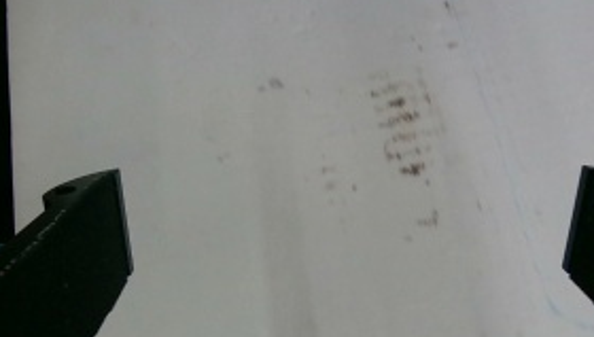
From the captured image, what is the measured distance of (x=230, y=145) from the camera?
287mm

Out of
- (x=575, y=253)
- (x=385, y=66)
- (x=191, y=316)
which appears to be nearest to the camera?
(x=575, y=253)

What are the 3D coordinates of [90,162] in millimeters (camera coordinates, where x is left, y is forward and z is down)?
(124, 276, -4)

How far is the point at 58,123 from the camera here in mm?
279

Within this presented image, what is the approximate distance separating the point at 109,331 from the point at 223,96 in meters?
0.153

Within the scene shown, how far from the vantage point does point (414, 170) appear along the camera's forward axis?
296 mm

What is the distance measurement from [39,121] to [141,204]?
8.1cm

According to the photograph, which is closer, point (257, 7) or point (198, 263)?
point (198, 263)

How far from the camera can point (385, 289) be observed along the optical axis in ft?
0.912

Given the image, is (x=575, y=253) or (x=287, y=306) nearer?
(x=575, y=253)

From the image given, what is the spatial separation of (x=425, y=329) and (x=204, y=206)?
0.492 feet

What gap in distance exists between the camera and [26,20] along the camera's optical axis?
291 mm

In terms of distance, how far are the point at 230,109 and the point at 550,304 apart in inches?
9.19

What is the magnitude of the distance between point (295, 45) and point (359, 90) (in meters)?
0.052

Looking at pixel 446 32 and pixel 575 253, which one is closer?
pixel 575 253

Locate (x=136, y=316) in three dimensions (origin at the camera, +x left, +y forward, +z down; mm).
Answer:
(90, 261, 83)

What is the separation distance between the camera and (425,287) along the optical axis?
0.281 m

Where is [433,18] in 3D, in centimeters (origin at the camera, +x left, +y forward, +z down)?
(-9.5, 31.7, -10.5)

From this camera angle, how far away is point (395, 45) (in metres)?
0.310

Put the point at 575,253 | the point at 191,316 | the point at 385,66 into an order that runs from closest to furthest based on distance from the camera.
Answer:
the point at 575,253, the point at 191,316, the point at 385,66

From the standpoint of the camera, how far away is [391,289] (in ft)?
0.913

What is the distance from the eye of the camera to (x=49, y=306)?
7.2cm
